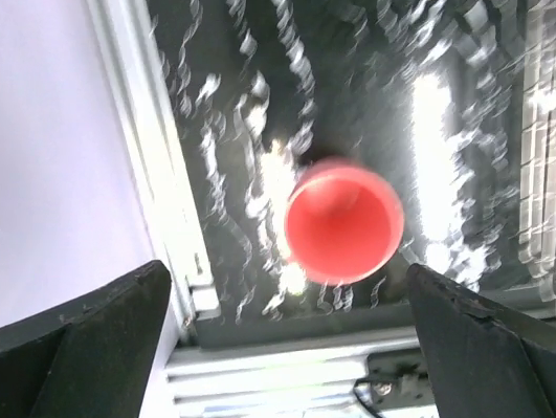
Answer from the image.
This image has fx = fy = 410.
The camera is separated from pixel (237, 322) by 0.419 m.
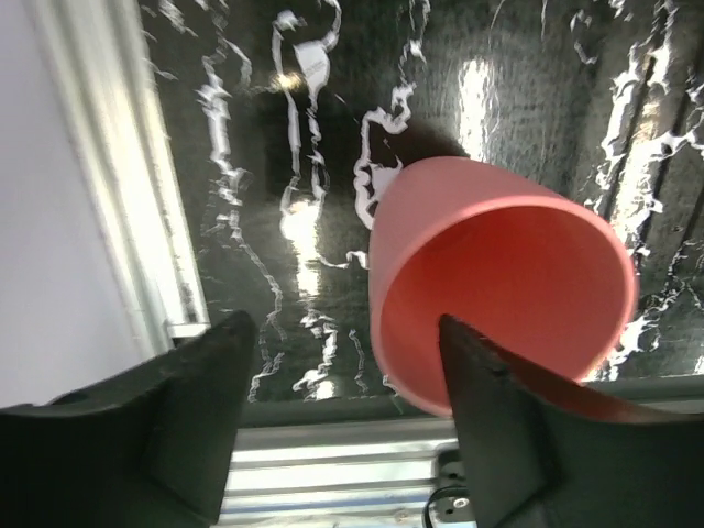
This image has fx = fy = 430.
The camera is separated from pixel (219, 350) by 0.108 m.
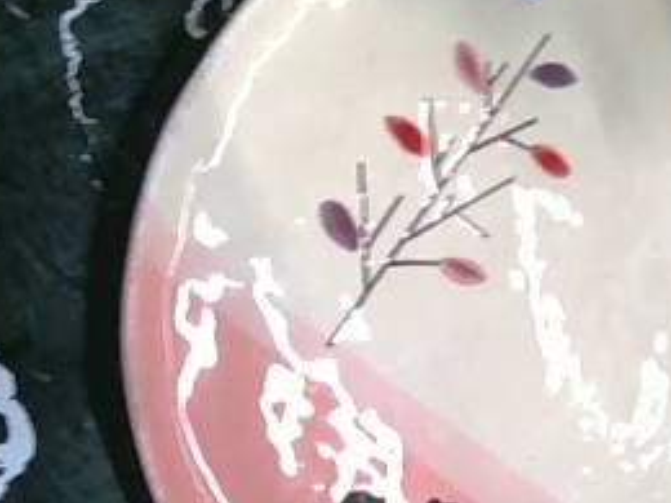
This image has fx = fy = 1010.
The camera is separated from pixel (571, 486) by 0.262 m.
